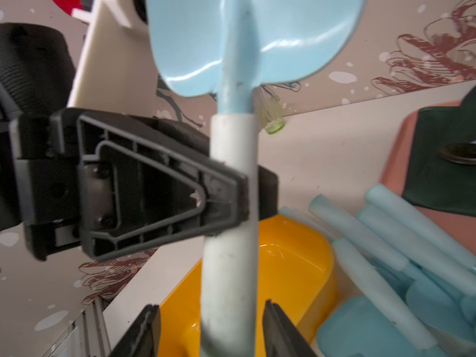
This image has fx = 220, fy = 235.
Q: how far till the fingertips are even with the light blue plastic toy shovel @ (x=226, y=46)
A: 24 millimeters.
Q: how far till the fingertips are even with the oblong yellow plastic box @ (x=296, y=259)
A: 171 millimeters.
Q: how far left right up down to get on the light blue plastic toy shovel @ (x=226, y=46)
A: Right 5 millimeters, then up 96 millimeters.
Q: Would the gripper have to move left or right to meet the oblong yellow plastic box?
A: Right.
